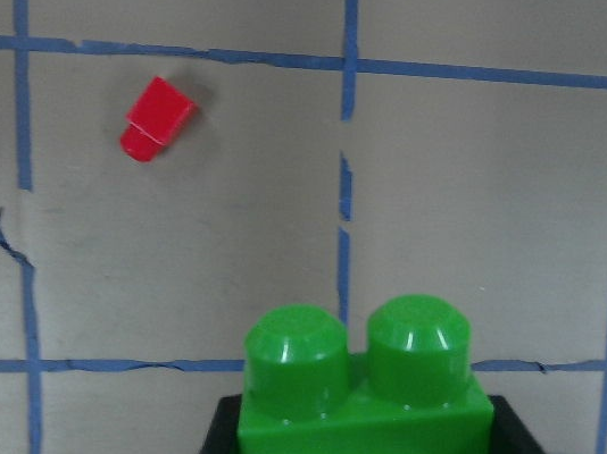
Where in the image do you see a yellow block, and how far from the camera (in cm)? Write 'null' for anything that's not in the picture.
null
Work out how far point x=26, y=185 is from the camera's viewpoint. Answer in cm. A rough figure will do.
Roughly 40 centimeters from the viewpoint.
Give the pixel coordinates of a green block. Write 'null' for anything that's not in the picture.
x=360, y=412
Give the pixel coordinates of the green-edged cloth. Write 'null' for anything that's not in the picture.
null
